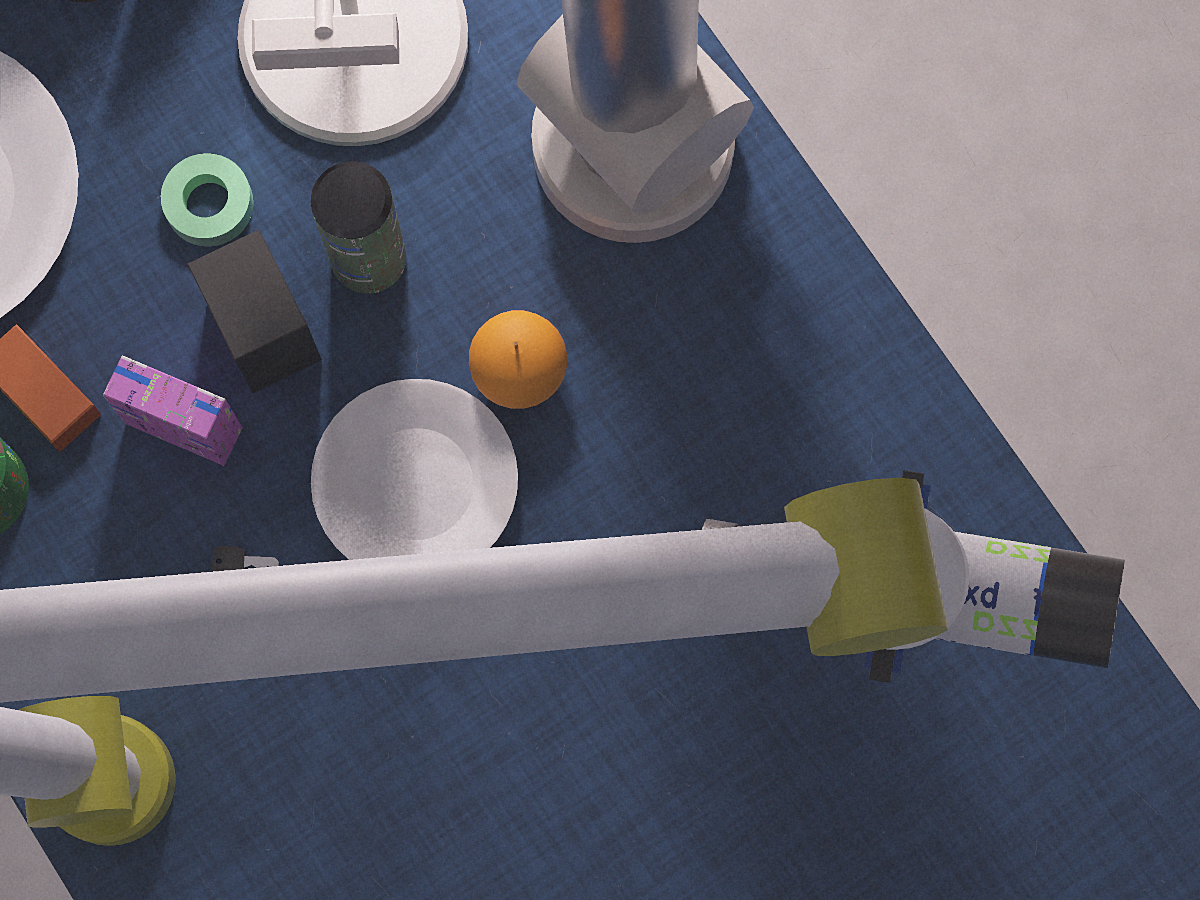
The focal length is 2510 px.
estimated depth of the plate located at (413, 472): 172 centimetres
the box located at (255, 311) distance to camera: 166 centimetres
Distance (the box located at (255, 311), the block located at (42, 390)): 17 centimetres
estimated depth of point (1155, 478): 266 centimetres
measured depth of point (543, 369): 169 centimetres
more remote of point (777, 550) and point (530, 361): point (530, 361)
